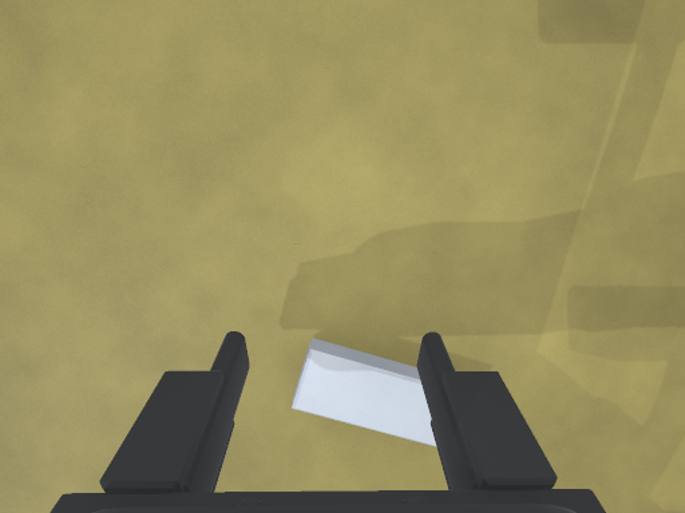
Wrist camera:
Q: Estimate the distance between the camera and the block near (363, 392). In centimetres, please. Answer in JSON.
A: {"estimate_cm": 13.4}
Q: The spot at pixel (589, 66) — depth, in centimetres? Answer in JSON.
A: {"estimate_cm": 14.1}
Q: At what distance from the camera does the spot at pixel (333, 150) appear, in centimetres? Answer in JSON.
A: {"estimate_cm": 13.9}
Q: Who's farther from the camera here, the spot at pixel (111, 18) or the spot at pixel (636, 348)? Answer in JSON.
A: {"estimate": "spot at pixel (636, 348)"}
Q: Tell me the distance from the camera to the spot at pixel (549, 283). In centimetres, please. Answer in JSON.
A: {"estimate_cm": 15.0}
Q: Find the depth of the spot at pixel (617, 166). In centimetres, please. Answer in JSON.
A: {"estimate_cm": 14.6}
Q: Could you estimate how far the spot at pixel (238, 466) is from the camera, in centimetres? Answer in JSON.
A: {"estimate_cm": 15.2}
